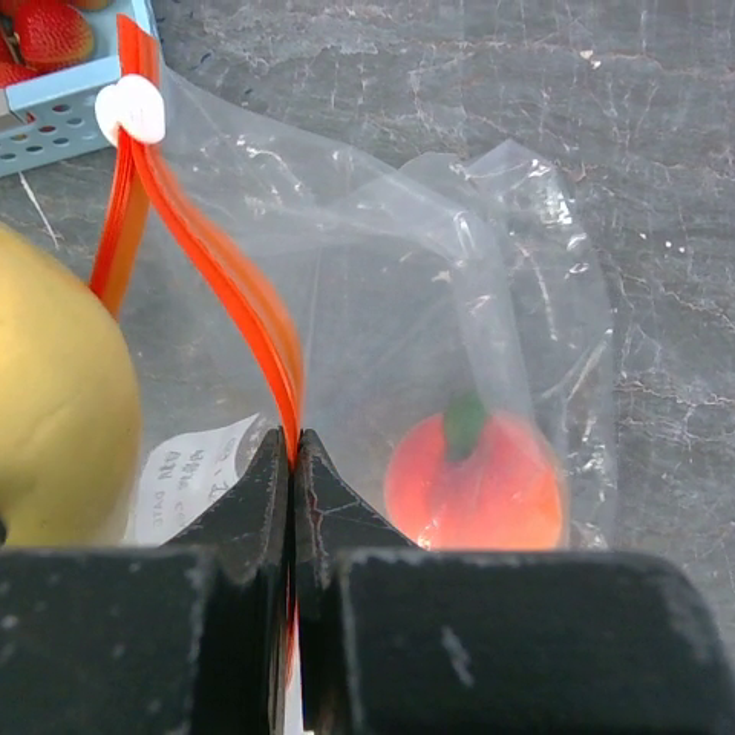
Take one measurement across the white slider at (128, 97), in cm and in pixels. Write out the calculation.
Physical size ≈ 1.5 cm
Edges: (127, 75), (132, 136)
Apparent size = √((132 - 127)² + (136 - 75)²) = 61 px
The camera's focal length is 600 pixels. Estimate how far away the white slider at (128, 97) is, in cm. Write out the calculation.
Depth = focal length × physical size / apparent size = 600 × 1.5 / 61 = 14.8 cm
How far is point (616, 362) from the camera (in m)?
0.307
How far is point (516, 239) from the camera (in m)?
0.313
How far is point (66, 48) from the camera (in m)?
0.305
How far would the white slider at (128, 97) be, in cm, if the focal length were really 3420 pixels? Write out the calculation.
Depth = focal length × physical size / apparent size = 3420 × 1.5 / 61 = 84.1 cm
